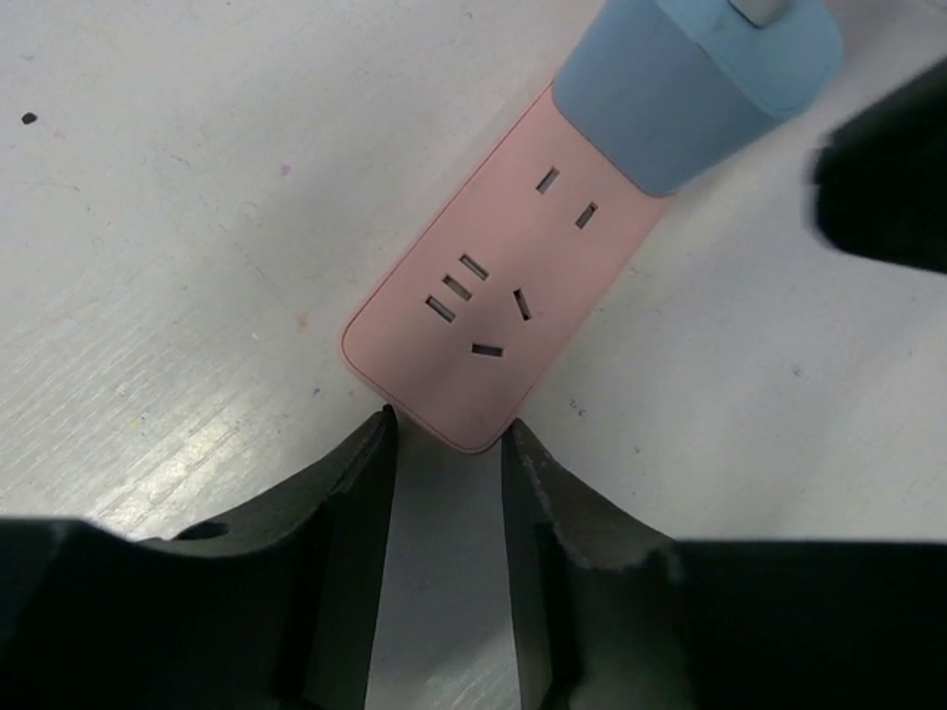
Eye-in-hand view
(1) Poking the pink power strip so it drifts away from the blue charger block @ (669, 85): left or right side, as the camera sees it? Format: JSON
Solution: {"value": "right"}
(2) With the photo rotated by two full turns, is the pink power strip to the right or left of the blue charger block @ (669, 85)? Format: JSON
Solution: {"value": "left"}
